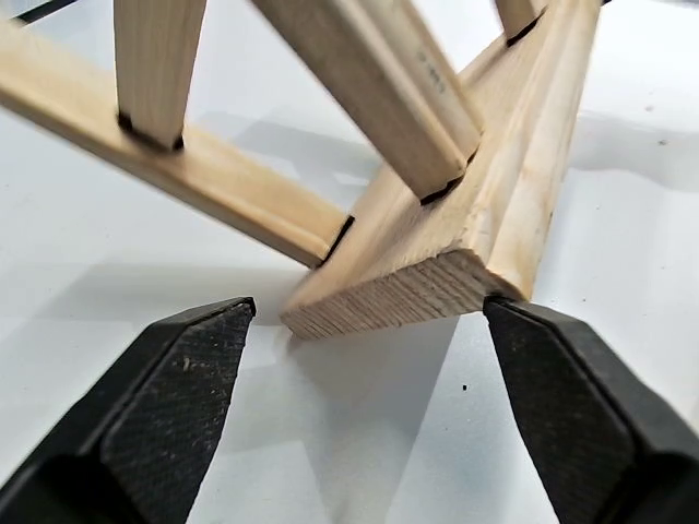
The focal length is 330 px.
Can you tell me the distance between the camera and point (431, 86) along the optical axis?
0.344 ft

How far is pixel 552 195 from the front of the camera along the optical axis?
0.375 feet

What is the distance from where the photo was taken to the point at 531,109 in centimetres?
12.2

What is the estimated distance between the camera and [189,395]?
0.222ft

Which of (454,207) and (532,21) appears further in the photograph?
(532,21)

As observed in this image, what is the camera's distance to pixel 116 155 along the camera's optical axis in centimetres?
14.5

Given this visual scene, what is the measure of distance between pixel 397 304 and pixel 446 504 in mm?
107

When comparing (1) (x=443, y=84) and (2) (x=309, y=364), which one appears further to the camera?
(2) (x=309, y=364)

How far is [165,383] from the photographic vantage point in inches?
2.38

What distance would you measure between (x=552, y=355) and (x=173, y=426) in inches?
2.92

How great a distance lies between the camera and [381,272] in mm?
102

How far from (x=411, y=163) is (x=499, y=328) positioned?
57mm

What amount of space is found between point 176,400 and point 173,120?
12.6 cm

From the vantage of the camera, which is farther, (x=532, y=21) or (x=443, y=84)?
(x=532, y=21)

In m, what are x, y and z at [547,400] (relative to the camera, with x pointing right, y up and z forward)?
(0.038, -0.024, 0.067)

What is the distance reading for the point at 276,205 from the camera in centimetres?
17.4

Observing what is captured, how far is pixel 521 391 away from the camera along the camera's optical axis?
0.08m

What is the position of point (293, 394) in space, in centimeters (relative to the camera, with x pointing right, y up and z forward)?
(-3.6, -6.1, 18.2)

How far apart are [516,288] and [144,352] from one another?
84mm

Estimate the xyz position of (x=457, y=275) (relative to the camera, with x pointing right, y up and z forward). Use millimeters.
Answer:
(25, 2, 86)
